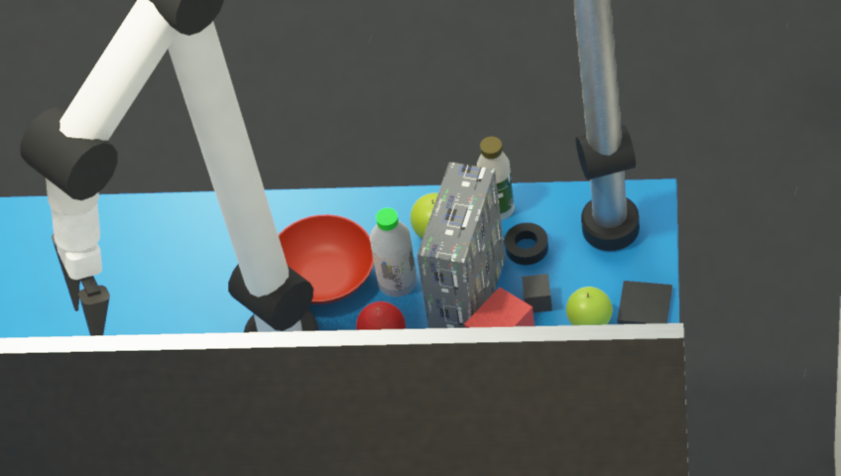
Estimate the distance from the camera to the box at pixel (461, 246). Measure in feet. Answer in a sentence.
The box at pixel (461, 246) sits 12.4 ft from the camera.
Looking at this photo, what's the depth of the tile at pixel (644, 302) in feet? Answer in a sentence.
The camera's distance to the tile at pixel (644, 302) comes out to 12.9 ft.
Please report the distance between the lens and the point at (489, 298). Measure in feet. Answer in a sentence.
The point at (489, 298) has a depth from the camera of 12.7 ft.
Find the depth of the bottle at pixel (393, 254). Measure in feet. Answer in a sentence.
The bottle at pixel (393, 254) has a depth from the camera of 12.8 ft.
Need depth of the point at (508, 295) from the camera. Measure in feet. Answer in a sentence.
The range from the camera to the point at (508, 295) is 12.7 ft.
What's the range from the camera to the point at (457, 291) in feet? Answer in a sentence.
The camera sees the point at (457, 291) at a depth of 12.5 ft.
